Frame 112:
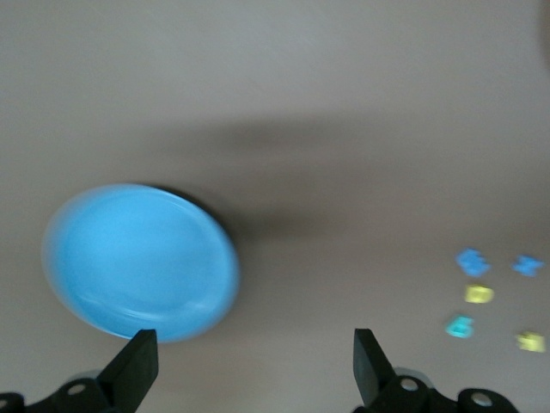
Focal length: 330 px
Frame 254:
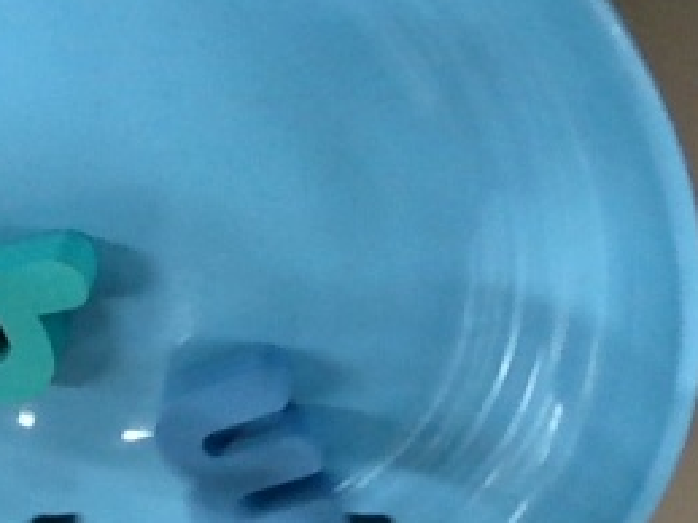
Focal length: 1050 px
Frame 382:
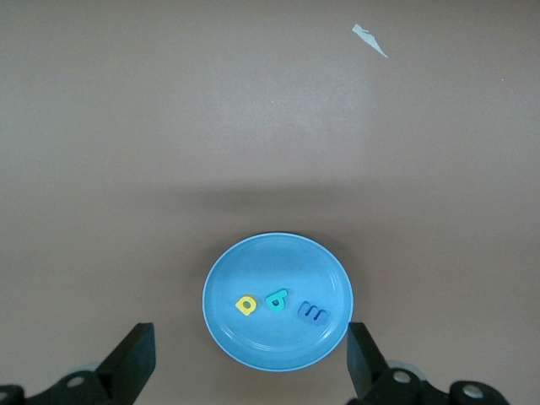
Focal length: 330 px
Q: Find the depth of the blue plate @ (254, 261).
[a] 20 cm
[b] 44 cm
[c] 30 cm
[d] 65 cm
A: [b] 44 cm
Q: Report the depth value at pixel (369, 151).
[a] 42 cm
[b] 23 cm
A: [a] 42 cm
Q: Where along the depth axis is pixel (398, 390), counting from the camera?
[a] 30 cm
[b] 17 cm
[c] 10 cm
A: [c] 10 cm
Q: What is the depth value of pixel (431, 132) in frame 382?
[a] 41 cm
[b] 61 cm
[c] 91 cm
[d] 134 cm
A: [a] 41 cm
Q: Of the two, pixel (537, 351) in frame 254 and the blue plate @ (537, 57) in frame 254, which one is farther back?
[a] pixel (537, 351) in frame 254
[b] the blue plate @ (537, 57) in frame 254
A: [a] pixel (537, 351) in frame 254
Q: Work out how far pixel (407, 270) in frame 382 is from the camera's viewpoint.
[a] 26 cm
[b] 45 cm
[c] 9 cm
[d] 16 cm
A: [b] 45 cm
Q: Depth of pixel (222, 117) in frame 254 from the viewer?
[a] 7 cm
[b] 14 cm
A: [b] 14 cm
